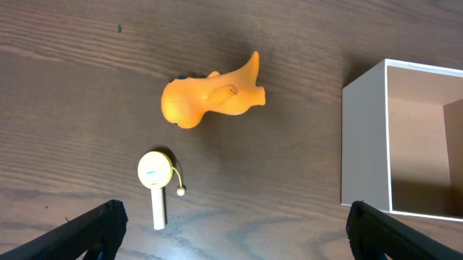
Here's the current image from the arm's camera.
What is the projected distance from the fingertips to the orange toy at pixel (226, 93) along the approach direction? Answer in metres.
About 0.206 m
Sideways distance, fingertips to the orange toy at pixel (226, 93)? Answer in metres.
0.009 m left
